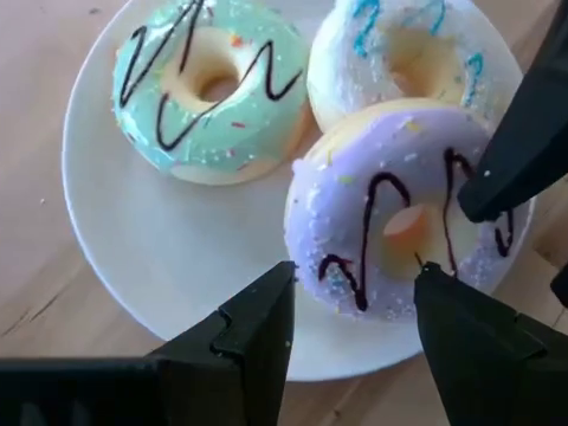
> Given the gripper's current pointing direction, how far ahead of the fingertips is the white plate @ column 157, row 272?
4.7 centimeters
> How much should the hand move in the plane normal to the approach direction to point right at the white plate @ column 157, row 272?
left by 8.1 centimeters; down by 2.2 centimeters
